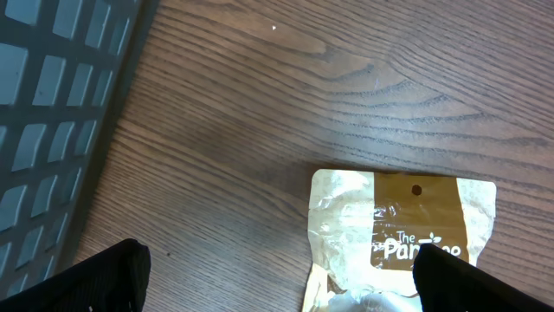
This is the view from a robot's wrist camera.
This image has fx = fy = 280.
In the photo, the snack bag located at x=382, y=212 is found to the right of the gripper.
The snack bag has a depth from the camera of nineteen centimetres.
